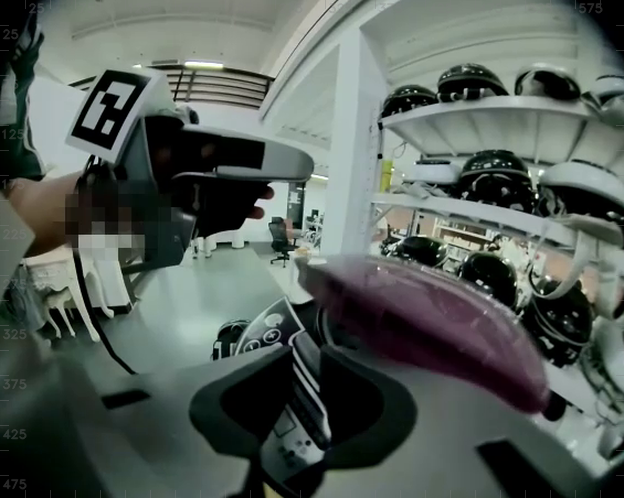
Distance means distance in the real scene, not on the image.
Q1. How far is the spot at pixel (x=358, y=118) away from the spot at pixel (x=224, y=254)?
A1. roughly 3.50 m

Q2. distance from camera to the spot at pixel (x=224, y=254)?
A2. roughly 3.40 m

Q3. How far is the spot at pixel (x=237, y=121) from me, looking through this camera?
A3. roughly 2.49 m

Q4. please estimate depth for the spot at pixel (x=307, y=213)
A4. roughly 6.41 m

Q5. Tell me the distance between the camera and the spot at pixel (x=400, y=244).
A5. roughly 0.94 m

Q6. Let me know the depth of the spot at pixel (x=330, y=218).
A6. roughly 1.01 m

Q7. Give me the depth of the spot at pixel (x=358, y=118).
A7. roughly 0.77 m

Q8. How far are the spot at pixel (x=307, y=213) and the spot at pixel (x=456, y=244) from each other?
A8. roughly 5.05 m

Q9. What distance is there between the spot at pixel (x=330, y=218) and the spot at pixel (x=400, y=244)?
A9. roughly 0.45 m

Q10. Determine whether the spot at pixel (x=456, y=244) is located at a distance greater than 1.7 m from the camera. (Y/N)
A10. Y

